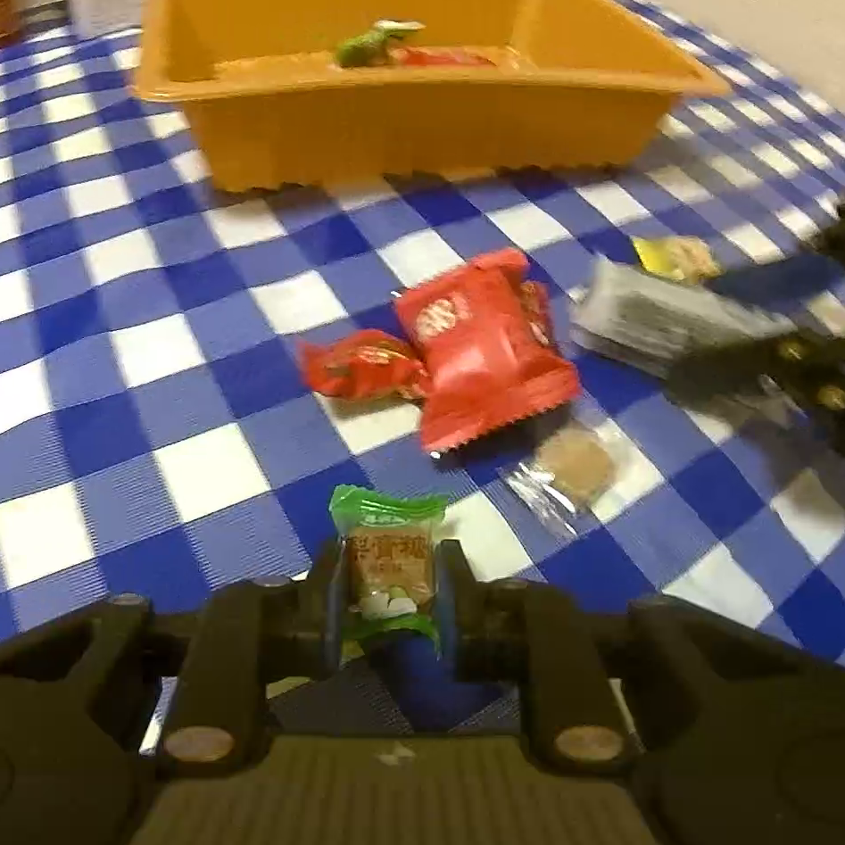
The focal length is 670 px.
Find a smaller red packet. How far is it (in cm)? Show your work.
Pixel: (360, 362)
Edge pixels: (359, 330), (363, 403)
Span in pixels = √((363 - 359)² + (403 - 330)²) = 73 px
Real span ≈ 2.4 cm
Distance = focal length × real span / span in pixels = 670 × 2.4 / 73 = 22.0 cm
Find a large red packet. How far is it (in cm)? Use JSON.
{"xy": [484, 353], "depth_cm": 18.7}
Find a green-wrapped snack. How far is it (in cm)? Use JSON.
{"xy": [388, 572], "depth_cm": 14.7}
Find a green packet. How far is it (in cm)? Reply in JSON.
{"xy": [373, 45], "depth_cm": 34.0}
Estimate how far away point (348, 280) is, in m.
0.26
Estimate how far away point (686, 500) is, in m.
0.20
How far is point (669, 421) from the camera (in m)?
0.22
